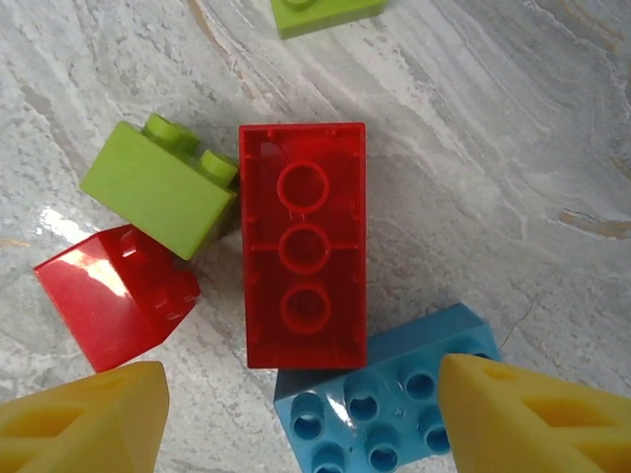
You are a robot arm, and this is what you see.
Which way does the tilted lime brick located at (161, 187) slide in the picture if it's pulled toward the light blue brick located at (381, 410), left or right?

Right

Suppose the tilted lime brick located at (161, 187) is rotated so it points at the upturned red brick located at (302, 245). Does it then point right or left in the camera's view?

Right

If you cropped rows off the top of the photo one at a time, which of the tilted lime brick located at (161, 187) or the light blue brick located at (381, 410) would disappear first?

The tilted lime brick

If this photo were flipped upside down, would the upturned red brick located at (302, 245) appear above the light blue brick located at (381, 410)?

No

